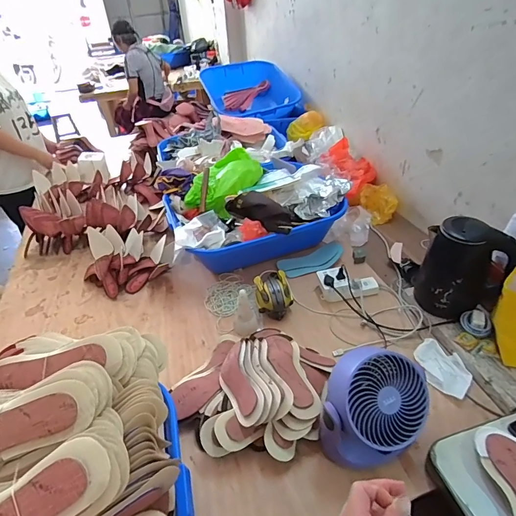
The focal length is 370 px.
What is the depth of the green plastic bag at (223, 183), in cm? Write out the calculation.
Opposite edges: (241, 147), (188, 209)
Physical size ≈ 30.5 cm
Size in pixels = √((241 - 188)² + (209 - 147)²) = 82 px
Depth = focal length · physical size / size in pixels = 370 · 30.5 / 82 = 137.6 cm
